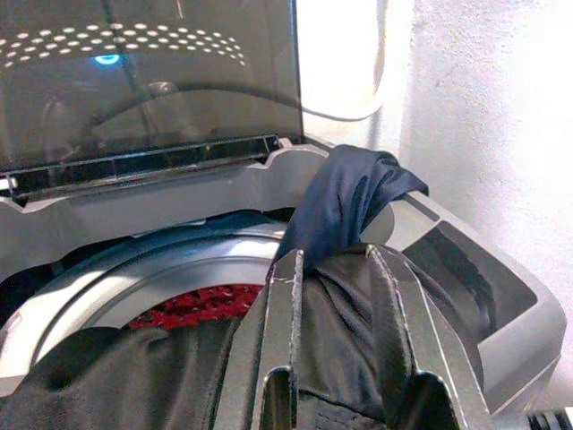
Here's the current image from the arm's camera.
So how far away from us is pixel column 295, row 111 in this picture (centimeters)?
Approximately 53.2 cm.
Tell me the distance from the viewpoint to the raised lid located at column 144, row 81. Answer in centimeters.
Roughly 44.0 cm.
ok so pixel column 370, row 209 and pixel column 510, row 86, which one is further away from the camera in this shot
Pixel column 510, row 86 is more distant.
How far is pixel column 100, row 149 from me, looking through this camera (centimeters)?
It's roughly 44.7 cm from the lens.
